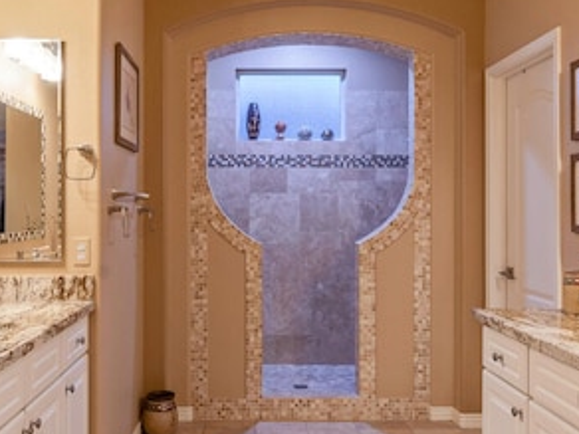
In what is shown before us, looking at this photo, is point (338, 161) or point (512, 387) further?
point (338, 161)

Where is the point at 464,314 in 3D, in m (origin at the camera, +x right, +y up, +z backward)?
(1.03, -0.59, -3.75)

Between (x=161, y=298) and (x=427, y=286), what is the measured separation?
1637mm

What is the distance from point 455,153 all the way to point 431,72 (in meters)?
0.52

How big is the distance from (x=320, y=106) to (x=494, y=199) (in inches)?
81.5

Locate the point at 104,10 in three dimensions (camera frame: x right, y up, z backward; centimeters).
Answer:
(-81, 90, -247)

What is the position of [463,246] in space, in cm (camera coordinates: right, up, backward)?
(102, -18, -374)

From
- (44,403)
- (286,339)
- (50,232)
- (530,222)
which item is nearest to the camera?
(44,403)

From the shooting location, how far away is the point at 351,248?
5213 millimetres

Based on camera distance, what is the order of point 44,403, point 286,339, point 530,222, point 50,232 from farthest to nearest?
point 286,339
point 530,222
point 50,232
point 44,403

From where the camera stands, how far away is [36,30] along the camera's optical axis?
235 centimetres

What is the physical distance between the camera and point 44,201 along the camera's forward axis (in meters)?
2.37

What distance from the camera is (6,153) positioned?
92.6 inches

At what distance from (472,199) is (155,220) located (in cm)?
192

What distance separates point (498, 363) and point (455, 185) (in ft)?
5.77

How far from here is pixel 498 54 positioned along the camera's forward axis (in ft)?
11.6

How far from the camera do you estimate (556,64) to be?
2907mm

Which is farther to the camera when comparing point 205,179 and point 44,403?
point 205,179

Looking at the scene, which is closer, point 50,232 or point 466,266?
point 50,232

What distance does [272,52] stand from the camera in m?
5.17

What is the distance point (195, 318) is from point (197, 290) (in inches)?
6.7

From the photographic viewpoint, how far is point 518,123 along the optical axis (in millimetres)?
3499

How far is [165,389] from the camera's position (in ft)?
11.6
